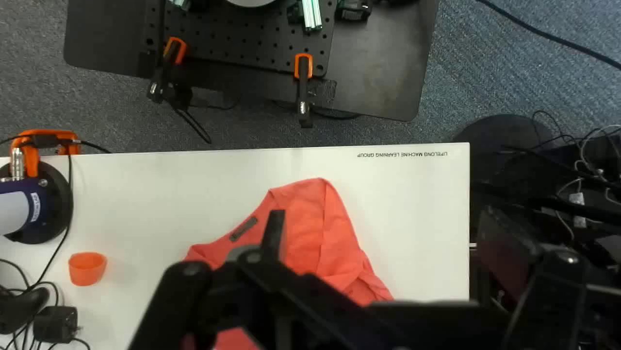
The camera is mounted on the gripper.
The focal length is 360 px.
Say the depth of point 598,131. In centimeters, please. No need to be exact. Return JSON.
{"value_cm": 129}
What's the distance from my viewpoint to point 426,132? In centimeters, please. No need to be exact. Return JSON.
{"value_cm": 135}
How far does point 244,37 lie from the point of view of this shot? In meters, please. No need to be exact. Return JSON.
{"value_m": 0.58}
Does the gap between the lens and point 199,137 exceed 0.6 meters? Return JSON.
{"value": true}
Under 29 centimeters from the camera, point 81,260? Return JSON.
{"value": false}
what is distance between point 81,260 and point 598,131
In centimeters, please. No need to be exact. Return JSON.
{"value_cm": 162}
